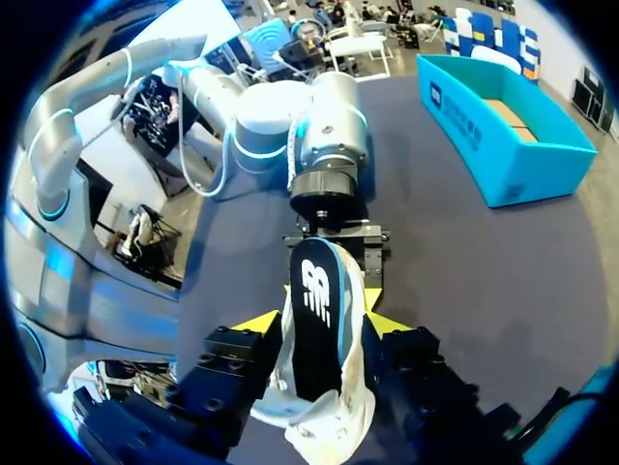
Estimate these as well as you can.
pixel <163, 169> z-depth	2.045 m.
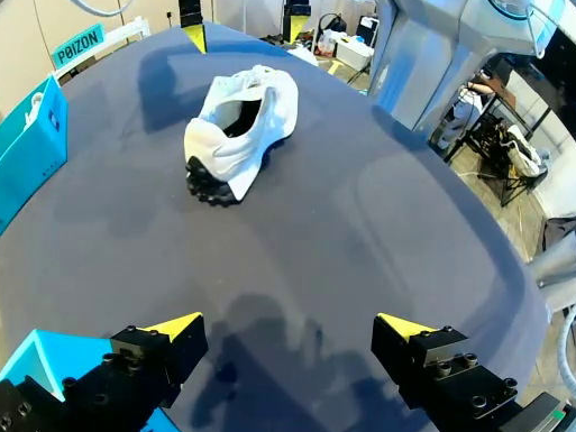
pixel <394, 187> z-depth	0.361 m.
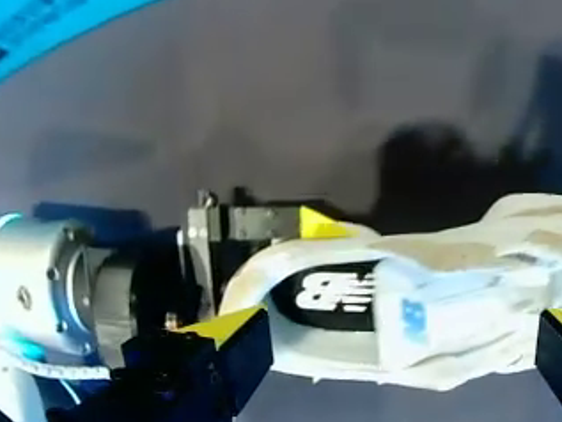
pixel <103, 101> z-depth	0.326 m.
